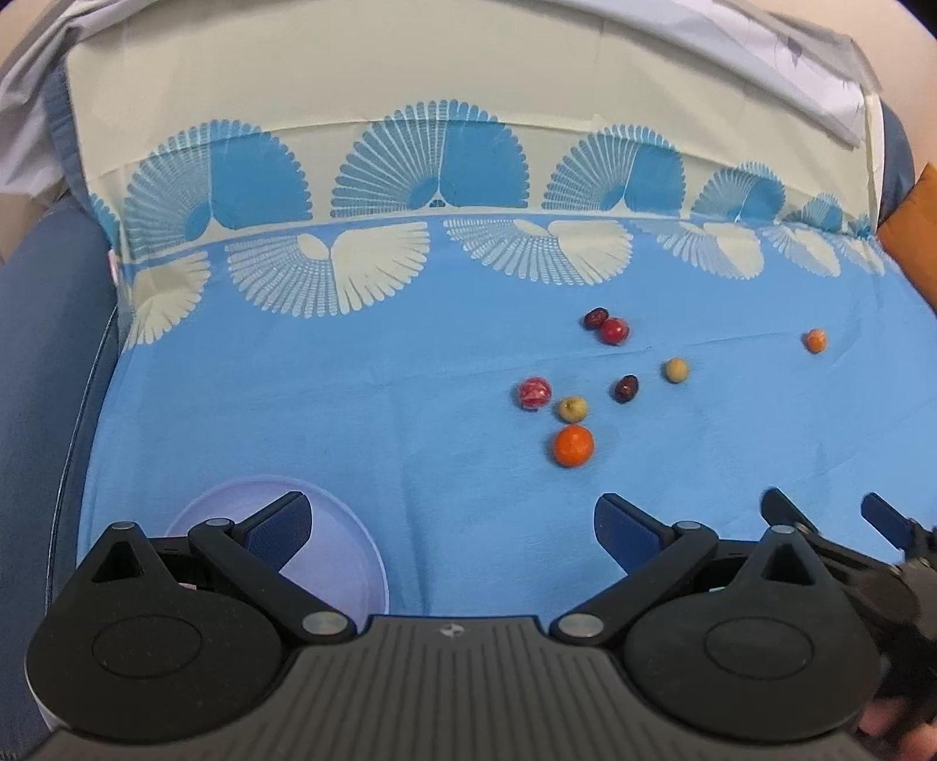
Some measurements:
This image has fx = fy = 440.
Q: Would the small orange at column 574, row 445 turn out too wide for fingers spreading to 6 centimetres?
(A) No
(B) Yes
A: A
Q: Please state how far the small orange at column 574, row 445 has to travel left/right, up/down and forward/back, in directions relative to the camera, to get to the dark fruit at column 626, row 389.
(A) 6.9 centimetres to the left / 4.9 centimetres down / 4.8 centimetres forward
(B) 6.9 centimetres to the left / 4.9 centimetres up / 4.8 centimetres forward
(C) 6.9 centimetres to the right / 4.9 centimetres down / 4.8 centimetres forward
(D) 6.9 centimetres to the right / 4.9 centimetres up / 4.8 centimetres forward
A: D
